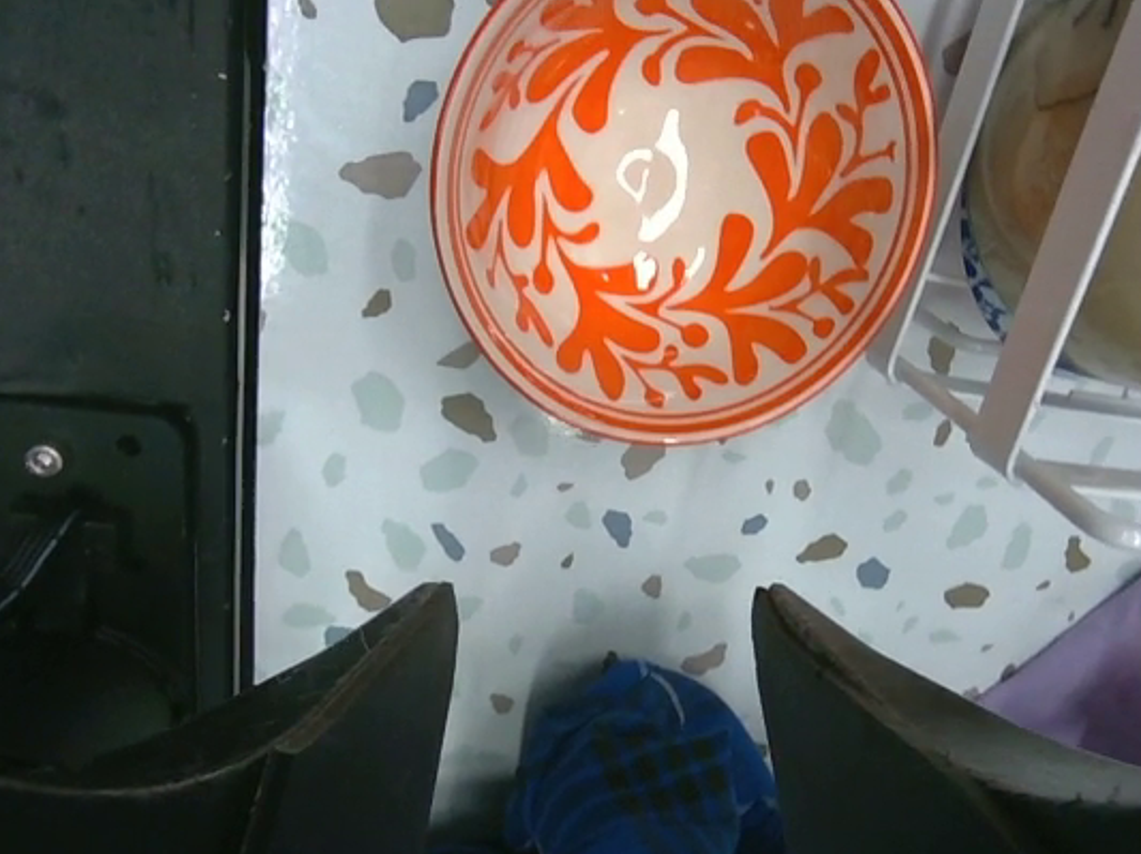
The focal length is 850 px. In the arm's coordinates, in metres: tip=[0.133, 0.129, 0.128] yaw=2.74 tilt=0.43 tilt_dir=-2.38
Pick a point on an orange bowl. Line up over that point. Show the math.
Orange bowl: at (688, 168)
Where the gripper would land: (529, 372)
Error right in the picture ≈ 0.044 m
Error up in the picture ≈ 0.060 m
Picture right, in the arm's axes = (cos(yaw), sin(yaw)) = (cos(2.74), sin(2.74)) = (-0.920, 0.391)
Picture up, in the arm's axes = (-sin(yaw), cos(yaw)) = (-0.391, -0.920)
Move = error right × picture right + error up × picture up = 0.044 × (-0.920, 0.391) + 0.060 × (-0.391, -0.920) = (-0.064, -0.038) m
Goal = tip + move = (0.133, 0.129) + (-0.064, -0.038) = (0.069, 0.091) m
Length of the move = √((-0.064)² + (-0.038)²) = 0.074 m
Lined up before moving (within 0.02 m)? 0.074 ≥ 0.02, so no
